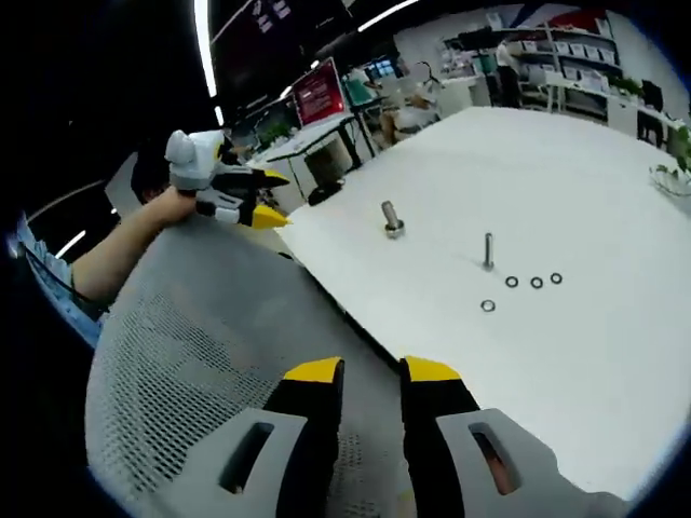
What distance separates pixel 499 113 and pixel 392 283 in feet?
3.401

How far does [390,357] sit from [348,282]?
14.9 cm

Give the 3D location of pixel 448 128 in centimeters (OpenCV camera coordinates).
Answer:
(36.0, -52.6, 77.5)

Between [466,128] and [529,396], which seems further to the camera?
[466,128]

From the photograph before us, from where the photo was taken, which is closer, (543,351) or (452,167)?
(543,351)

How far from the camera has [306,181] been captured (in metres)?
2.391

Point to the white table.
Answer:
(605,367)

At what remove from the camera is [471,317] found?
25.1cm

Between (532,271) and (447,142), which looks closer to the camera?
(532,271)

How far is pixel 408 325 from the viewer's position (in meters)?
0.278

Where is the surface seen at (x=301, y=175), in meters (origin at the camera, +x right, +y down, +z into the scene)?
(-0.642, -0.904, 2.337)

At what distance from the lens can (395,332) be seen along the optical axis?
278mm

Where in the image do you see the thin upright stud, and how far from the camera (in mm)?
(488, 250), 269 mm

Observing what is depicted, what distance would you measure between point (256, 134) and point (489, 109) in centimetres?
467.5

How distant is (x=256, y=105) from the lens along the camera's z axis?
3766 mm

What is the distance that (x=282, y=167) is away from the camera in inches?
86.15

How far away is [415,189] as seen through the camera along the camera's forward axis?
0.510 m

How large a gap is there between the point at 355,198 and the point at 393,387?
47.5cm

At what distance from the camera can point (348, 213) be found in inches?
21.54
